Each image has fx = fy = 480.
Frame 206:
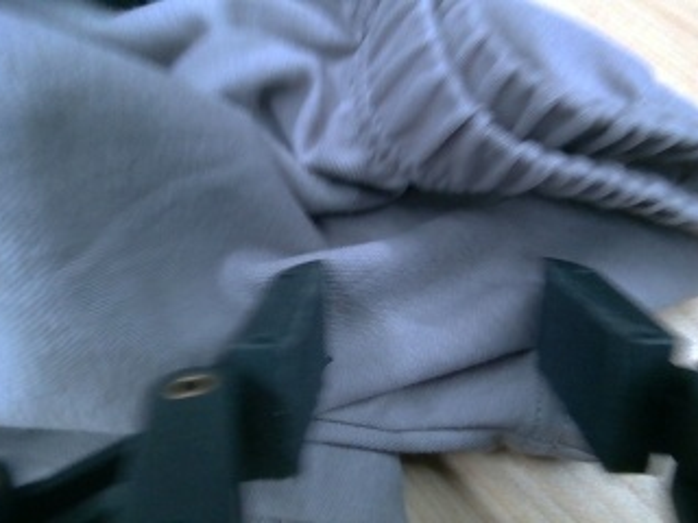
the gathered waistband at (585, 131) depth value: 8.7 cm
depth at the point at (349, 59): 12.4 cm
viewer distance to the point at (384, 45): 10.3 cm
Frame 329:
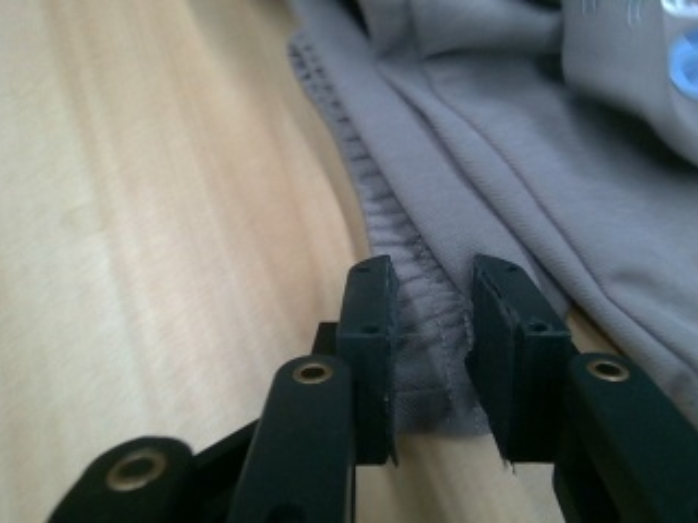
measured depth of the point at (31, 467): 11.3 cm
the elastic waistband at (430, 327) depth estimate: 11.0 cm
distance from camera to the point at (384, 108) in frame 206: 10.1 cm
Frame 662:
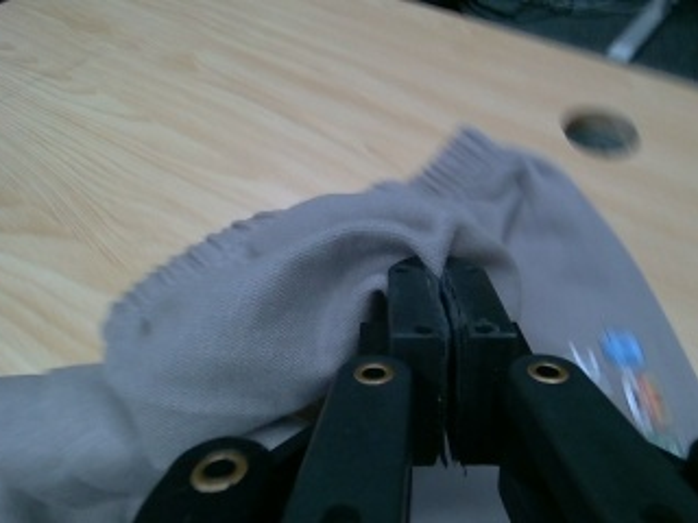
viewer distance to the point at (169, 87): 36.7 cm
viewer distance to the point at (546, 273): 21.6 cm
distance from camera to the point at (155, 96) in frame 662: 36.3 cm
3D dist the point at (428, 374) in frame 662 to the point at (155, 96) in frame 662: 35.4 cm
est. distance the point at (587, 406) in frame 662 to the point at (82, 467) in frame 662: 17.2 cm
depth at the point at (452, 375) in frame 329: 10.5 cm
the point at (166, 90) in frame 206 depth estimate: 9.9 cm
